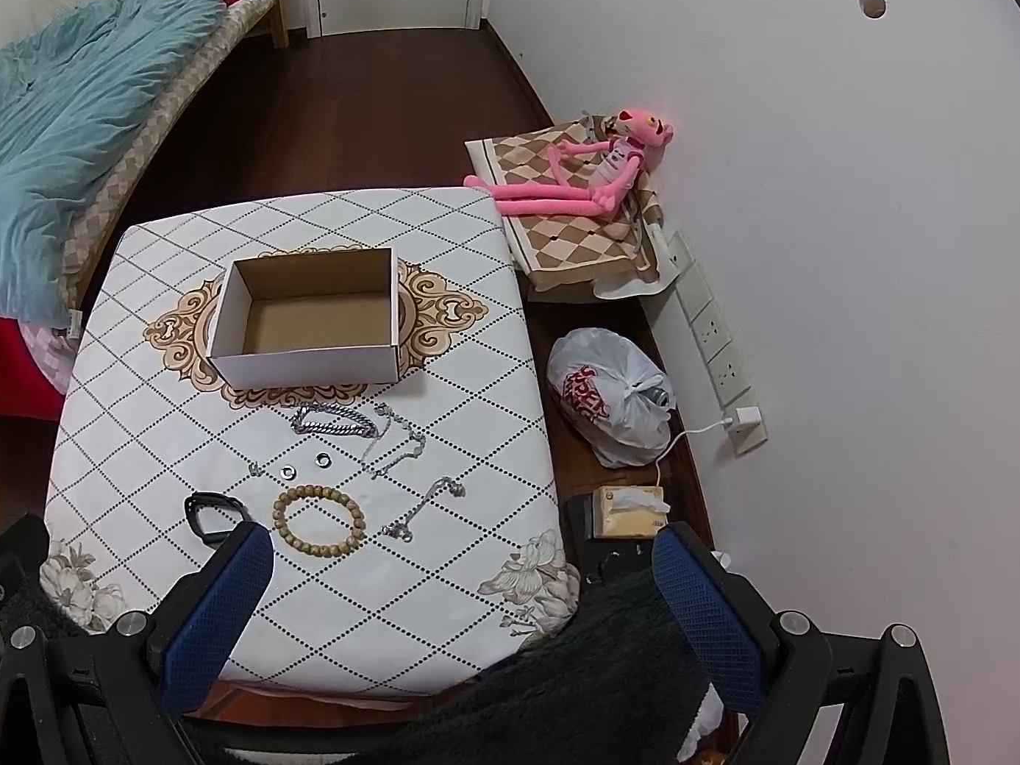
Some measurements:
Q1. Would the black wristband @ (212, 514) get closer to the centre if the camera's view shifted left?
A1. yes

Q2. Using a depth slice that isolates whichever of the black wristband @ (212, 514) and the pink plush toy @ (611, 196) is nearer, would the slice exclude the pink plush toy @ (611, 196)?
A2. yes

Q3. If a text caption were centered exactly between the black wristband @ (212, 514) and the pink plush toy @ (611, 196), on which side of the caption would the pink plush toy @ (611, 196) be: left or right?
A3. right

